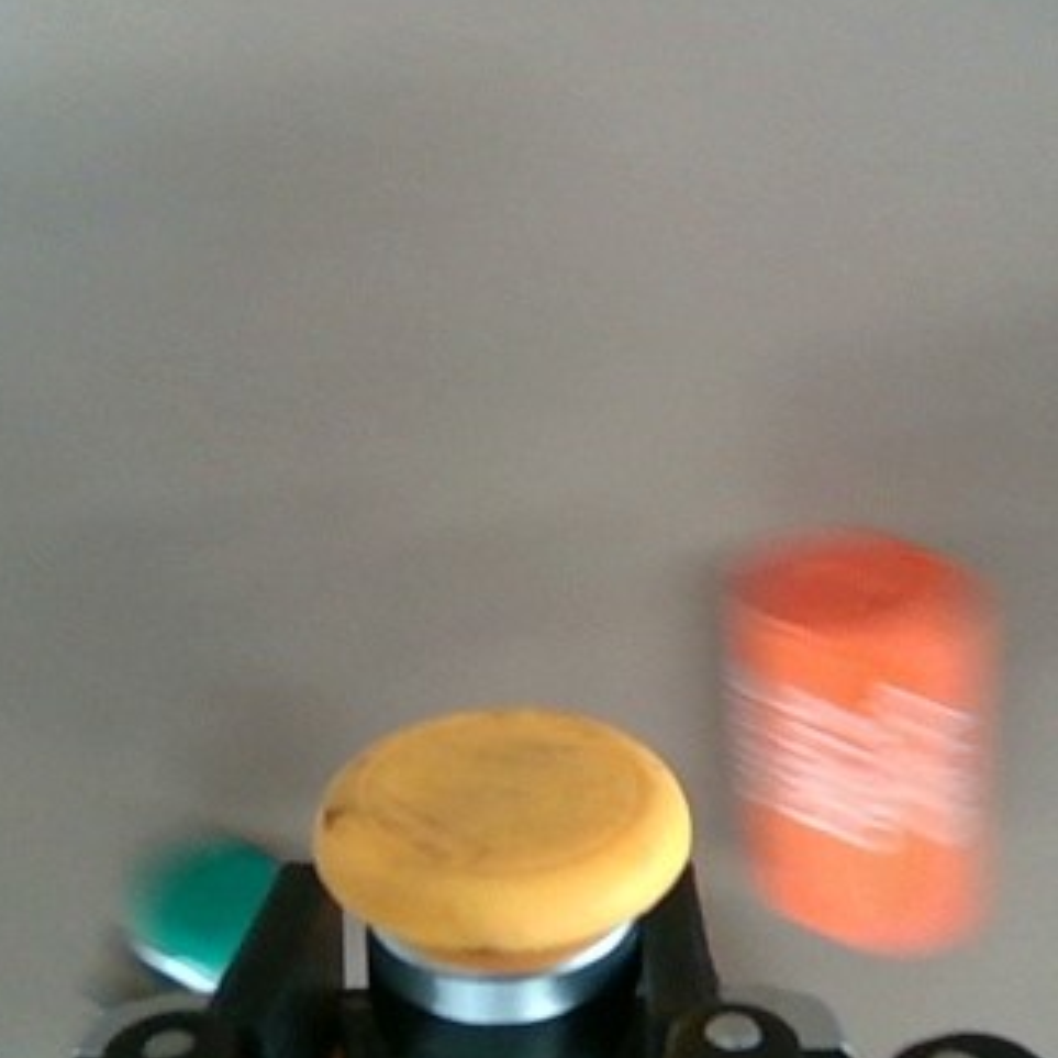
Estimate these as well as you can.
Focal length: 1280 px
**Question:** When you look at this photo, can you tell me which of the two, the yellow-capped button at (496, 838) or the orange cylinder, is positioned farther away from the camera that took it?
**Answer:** the orange cylinder

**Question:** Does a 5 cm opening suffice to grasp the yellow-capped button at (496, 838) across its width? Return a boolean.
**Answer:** true

